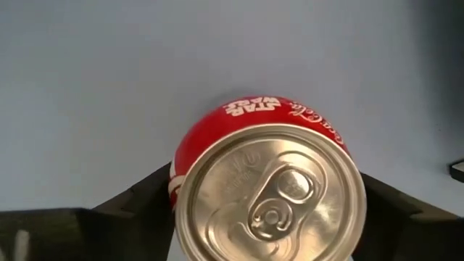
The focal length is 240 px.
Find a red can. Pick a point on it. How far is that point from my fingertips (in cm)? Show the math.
Where the fingertips would meet: pixel (256, 172), depth: about 10.9 cm
Red can: pixel (267, 190), depth: about 6.9 cm
Forward = object depth - fingertip depth = 6.9 - 10.9 = -4.0 cm
Right of the fingertips: about -0.1 cm
Down from the fingertips: about -0.1 cm
Straight-line distance = sqrt(forward^2 + right^2 + down^2) = sqrt((-4.0)^2 + (-0.1)^2 + (-0.1)^2) = 4.0 cm
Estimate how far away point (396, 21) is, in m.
0.166
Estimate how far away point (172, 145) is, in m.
0.175
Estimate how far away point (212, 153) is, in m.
0.067
